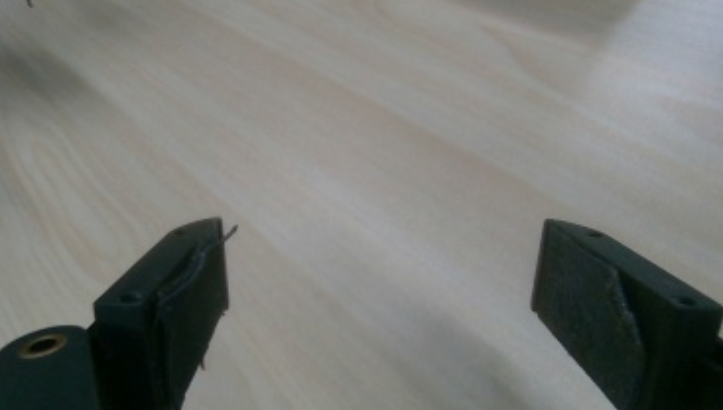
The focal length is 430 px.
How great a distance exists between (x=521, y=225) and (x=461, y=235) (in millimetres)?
21

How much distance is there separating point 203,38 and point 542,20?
0.582 ft

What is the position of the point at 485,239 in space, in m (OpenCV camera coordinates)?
(0.044, 0.012, 0.154)

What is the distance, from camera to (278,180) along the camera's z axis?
0.180 m

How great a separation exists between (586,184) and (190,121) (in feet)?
0.574

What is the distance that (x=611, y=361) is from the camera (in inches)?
2.99

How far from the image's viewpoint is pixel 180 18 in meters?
0.253

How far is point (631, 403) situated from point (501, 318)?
0.219ft

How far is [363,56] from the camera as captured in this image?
21.2cm

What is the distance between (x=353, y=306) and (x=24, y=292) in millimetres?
138

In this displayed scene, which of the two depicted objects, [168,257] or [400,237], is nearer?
[168,257]

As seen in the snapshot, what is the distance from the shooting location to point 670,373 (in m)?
0.068

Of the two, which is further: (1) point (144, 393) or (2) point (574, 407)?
(2) point (574, 407)

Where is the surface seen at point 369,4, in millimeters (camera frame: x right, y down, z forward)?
(4, -108, 233)

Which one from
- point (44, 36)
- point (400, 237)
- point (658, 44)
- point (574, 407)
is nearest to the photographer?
point (574, 407)

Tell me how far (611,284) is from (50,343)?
0.090 m

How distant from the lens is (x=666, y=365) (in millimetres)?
68

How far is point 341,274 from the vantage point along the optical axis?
15.4 centimetres

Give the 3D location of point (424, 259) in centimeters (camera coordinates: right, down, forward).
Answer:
(2.2, 1.9, 15.2)

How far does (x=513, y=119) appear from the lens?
17.9cm

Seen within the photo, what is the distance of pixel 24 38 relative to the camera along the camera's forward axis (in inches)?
10.59

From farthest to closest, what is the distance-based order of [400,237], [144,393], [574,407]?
[400,237], [574,407], [144,393]

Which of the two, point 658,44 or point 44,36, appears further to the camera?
point 44,36
